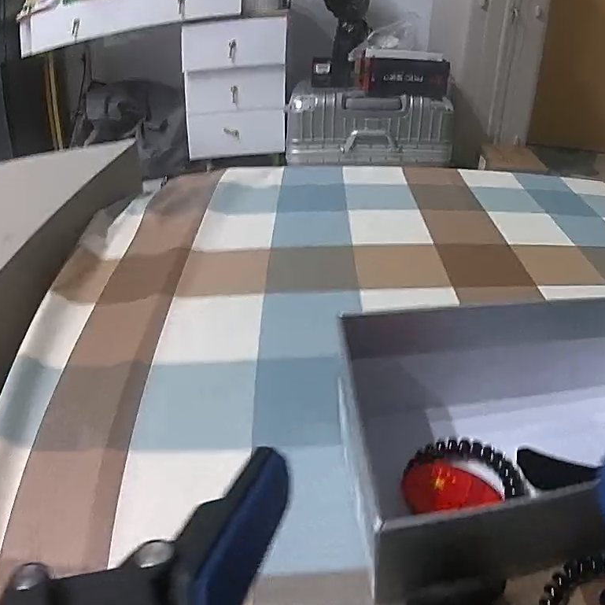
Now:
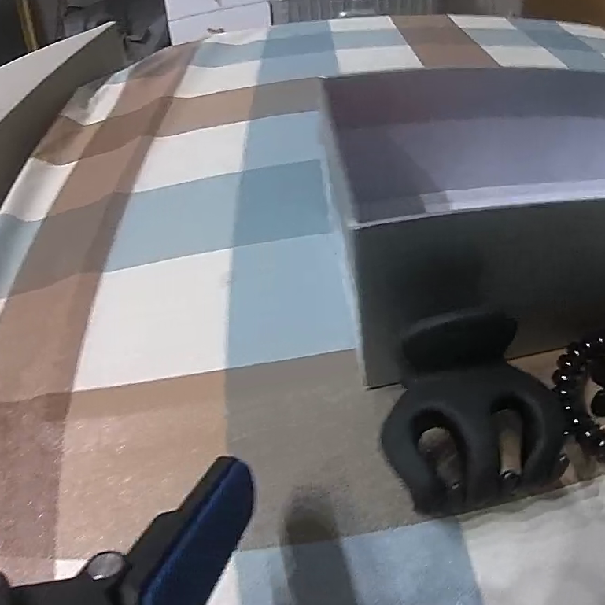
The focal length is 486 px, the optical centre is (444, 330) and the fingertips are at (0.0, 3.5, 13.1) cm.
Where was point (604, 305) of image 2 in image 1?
[585, 538]
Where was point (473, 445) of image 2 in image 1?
out of view
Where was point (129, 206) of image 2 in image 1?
[150, 380]
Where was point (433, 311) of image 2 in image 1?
[435, 580]
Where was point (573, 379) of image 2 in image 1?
[555, 604]
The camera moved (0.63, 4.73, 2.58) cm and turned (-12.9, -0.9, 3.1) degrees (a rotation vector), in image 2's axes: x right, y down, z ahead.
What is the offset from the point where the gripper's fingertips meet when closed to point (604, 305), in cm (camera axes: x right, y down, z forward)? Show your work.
Match in image 1: (585, 538)
Lens distortion: too large to triangulate
Depth ≈ 15.7 cm
Right of the camera ≈ 5.4 cm
Down from the camera ≈ -0.8 cm
Offset = (right, down, depth) − fingertips = (5.4, -0.8, 15.7) − (0.0, 3.5, 13.1) = (5.4, -4.3, 2.6) cm
Is that point where the fingertips would close? no
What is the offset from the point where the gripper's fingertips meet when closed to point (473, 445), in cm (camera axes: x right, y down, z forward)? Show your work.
Match in image 1: out of view, so can't triangulate
Depth ≈ 11.2 cm
Right of the camera = (x − centre x) × depth ÷ focal length = (473 − 444) × 11.2 ÷ 486 = 0.7 cm
Down from the camera = (y − centre y) × depth ÷ focal length = (445 − 330) × 11.2 ÷ 486 = 2.7 cm
Offset = (right, down, depth) − fingertips = (0.7, 2.7, 11.2) − (0.0, 3.5, 13.1) = (0.7, -0.8, -1.9) cm
Is that point where the fingertips would close? maybe
